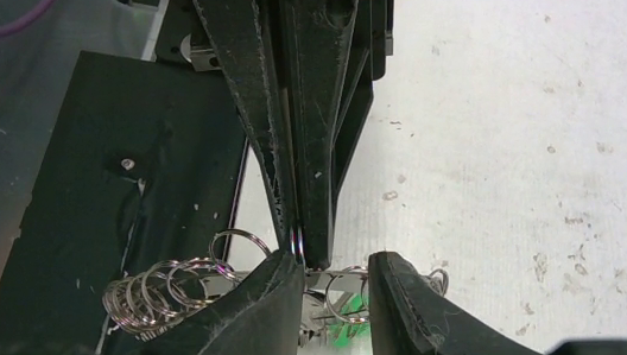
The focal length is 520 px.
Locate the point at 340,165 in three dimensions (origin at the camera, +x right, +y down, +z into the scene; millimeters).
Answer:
(10, -4, 188)

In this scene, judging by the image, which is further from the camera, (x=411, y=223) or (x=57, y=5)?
(x=57, y=5)

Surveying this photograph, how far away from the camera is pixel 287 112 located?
0.156 metres

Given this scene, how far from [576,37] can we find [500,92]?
10.5cm

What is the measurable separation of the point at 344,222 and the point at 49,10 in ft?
0.937

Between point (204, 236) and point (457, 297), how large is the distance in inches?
7.13

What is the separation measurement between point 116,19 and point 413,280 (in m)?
0.385

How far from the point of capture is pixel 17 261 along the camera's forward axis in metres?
0.339

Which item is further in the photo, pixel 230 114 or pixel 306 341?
pixel 230 114

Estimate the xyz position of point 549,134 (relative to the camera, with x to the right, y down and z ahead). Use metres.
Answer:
(0.196, -0.035, 0.417)

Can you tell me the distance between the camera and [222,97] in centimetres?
40.0

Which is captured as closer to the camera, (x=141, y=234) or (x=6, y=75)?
(x=141, y=234)

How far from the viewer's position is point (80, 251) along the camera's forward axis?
345 millimetres

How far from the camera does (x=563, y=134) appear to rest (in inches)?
16.47

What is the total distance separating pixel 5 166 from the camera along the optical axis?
14.36 inches

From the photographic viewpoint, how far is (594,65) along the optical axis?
0.451 metres

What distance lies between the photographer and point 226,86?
0.404 meters
